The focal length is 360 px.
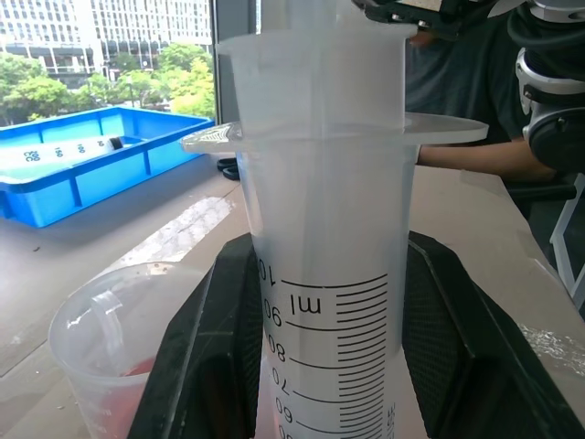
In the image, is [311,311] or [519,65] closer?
[311,311]

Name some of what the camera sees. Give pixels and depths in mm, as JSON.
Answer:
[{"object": "syringe", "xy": [330, 274], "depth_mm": 72}]

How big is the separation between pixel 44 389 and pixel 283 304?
0.203m

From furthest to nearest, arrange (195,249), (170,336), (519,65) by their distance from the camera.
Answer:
(195,249) → (519,65) → (170,336)

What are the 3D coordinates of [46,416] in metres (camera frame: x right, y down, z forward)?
(-0.130, 0.103, 0.188)

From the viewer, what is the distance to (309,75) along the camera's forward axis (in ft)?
0.208

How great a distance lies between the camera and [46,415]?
189mm

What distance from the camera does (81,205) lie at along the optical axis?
1.313 ft

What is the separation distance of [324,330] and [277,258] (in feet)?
0.060

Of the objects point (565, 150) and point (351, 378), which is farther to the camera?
point (565, 150)

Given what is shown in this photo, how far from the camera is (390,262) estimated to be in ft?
0.246

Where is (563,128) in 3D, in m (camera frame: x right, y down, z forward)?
(0.206, -0.071, 0.274)

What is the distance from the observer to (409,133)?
0.068 m

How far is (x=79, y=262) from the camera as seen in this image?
324 mm

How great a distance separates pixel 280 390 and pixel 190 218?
34.8 centimetres

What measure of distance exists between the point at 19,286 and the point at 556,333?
419 mm

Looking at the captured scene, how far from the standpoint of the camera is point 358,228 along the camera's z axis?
2.75 inches

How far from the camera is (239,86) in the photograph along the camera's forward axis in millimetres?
71
